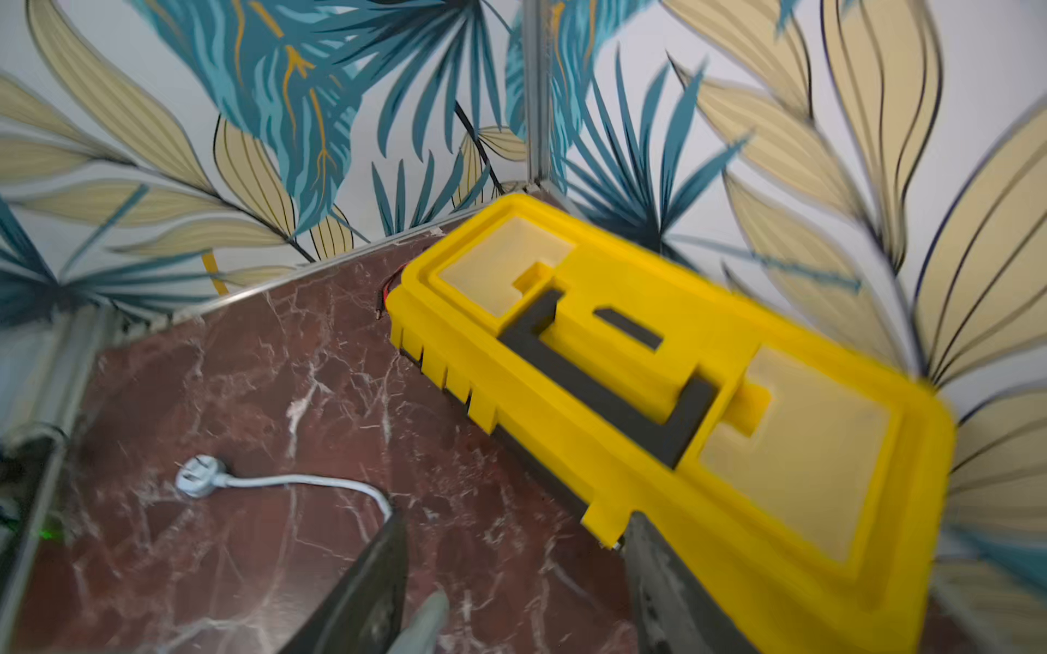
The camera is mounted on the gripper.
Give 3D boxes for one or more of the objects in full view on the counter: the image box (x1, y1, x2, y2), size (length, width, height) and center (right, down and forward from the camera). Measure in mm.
1. white power plug: [176, 455, 228, 499], [45, 35, 20], [-329, 147, 374] mm

